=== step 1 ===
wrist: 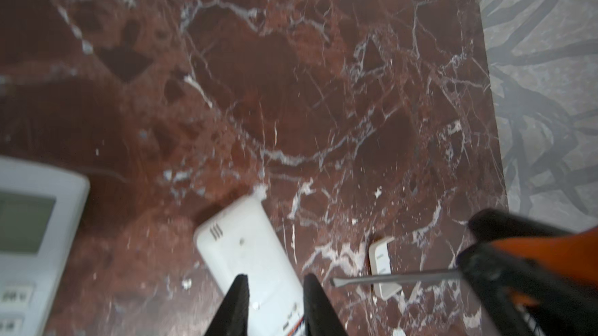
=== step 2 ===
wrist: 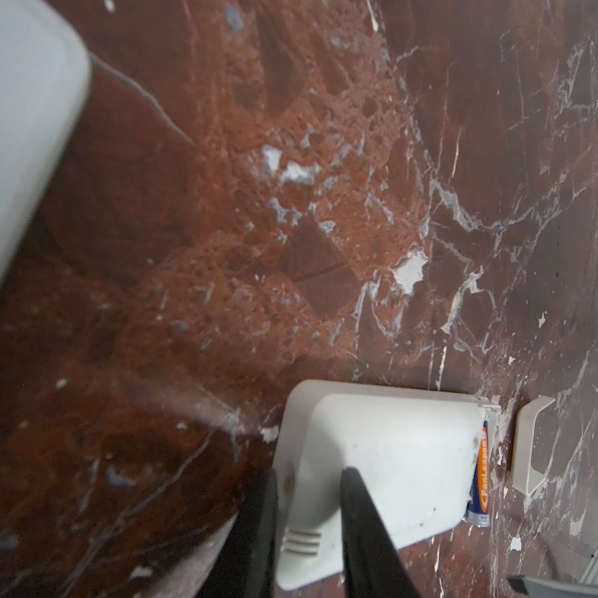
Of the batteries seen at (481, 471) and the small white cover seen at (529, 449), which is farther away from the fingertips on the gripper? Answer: the small white cover
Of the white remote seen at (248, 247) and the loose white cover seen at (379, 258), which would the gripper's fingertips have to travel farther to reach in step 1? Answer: the loose white cover
